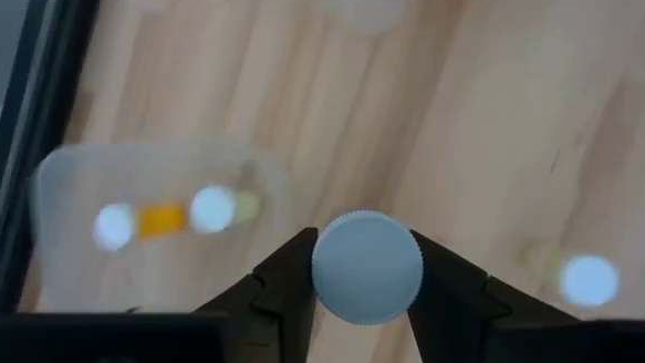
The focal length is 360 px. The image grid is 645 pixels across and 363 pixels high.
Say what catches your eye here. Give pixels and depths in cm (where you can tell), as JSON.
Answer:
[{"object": "clear bin", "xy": [142, 224]}, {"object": "white cap", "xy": [367, 266], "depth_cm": 8.2}]

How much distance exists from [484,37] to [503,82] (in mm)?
35

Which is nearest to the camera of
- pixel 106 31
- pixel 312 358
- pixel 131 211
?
pixel 131 211

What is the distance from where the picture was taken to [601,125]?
238 millimetres

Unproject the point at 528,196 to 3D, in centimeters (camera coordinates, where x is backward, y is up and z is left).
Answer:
(-24.5, -1.0, -14.4)

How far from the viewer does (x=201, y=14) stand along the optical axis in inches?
10.97

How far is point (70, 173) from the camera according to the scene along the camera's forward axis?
29.4 centimetres

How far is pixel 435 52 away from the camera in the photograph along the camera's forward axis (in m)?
0.254

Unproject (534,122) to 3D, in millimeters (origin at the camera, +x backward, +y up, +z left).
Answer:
(-245, 41, -148)

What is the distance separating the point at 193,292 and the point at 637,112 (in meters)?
0.344

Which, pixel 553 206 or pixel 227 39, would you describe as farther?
pixel 227 39

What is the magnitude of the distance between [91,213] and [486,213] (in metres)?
0.305

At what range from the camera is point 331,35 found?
0.869 feet

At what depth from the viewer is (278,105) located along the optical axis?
27.0 cm

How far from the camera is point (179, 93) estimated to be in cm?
28.1

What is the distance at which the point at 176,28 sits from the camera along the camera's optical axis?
28.2 cm

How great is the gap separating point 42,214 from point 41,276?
2.02 inches

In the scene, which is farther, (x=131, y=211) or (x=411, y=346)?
(x=411, y=346)
